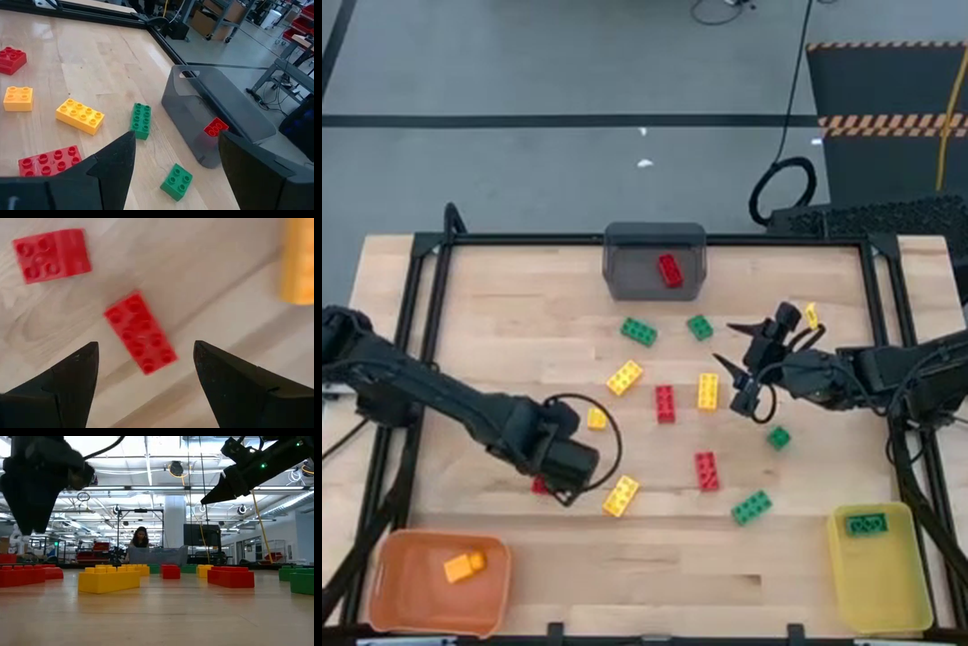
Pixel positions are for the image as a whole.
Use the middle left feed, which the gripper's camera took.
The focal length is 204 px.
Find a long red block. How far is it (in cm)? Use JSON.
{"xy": [141, 331], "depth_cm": 15.7}
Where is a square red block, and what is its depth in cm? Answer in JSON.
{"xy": [50, 254], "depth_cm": 14.1}
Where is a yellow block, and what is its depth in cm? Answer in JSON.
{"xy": [303, 261], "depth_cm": 13.5}
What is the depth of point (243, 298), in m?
0.170
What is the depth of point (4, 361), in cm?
18.9
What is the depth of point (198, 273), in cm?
16.4
